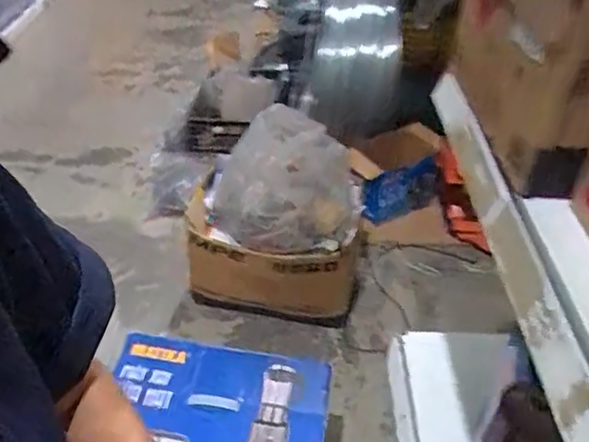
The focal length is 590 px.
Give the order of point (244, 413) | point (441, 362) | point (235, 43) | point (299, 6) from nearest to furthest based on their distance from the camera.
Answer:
point (441, 362)
point (244, 413)
point (235, 43)
point (299, 6)

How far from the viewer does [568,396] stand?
1.013 ft

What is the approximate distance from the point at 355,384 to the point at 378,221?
0.610 m

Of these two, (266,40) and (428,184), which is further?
(266,40)

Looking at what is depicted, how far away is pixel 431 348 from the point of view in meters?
0.853

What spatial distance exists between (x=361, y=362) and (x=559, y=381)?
127.0 centimetres

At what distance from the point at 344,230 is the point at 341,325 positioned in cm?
29.7

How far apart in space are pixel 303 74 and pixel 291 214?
101.7 cm

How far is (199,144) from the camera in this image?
6.730 feet

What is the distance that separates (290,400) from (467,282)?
0.875 metres

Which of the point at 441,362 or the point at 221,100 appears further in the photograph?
the point at 221,100

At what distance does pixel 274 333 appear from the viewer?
1617 mm

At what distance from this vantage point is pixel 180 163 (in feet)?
6.292

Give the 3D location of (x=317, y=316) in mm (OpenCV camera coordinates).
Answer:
(61, 252, 1555)

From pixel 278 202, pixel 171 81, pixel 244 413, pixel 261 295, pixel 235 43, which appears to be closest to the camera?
pixel 244 413

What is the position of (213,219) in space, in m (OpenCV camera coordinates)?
(-0.204, -0.003, 1.480)

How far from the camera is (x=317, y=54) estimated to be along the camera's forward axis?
204.9cm

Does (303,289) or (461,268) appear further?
(461,268)

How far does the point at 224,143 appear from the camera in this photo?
1.963 metres

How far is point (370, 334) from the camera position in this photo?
1.728 metres

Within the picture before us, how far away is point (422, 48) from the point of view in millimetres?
1734

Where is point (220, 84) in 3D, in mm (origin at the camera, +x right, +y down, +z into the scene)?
(-268, -495, 2121)

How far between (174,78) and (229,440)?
1817mm
